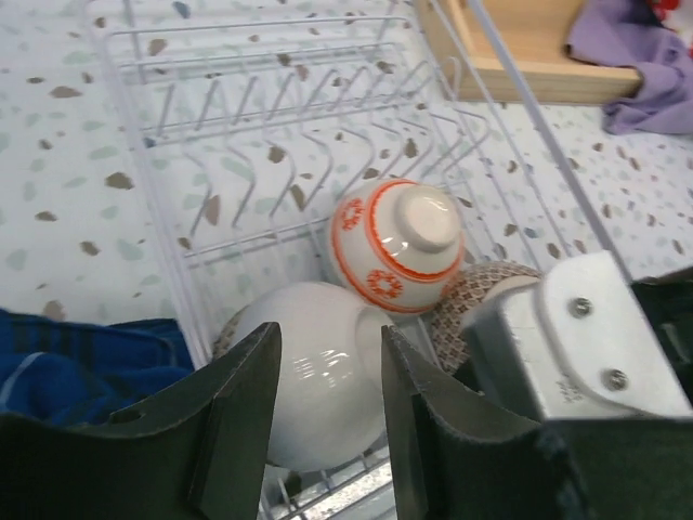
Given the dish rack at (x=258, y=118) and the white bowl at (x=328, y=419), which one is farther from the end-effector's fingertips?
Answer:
dish rack
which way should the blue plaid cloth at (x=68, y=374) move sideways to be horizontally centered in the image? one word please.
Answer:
right
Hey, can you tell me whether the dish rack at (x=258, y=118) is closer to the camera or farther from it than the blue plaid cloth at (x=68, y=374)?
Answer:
farther
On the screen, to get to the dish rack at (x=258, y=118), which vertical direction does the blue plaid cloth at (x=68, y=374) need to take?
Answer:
up
